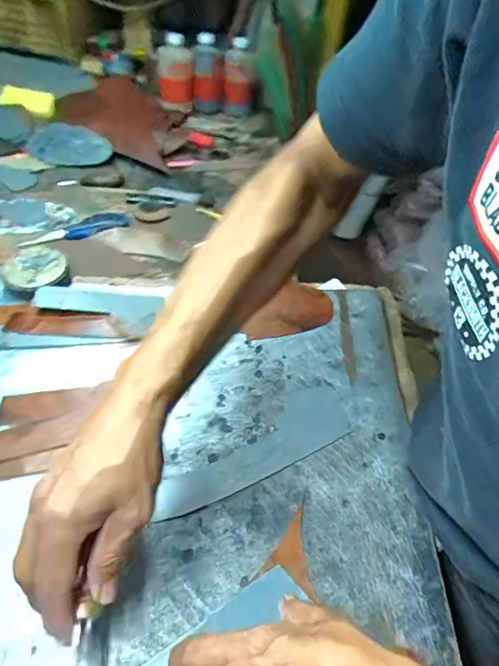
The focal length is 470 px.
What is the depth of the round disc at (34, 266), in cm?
57.0
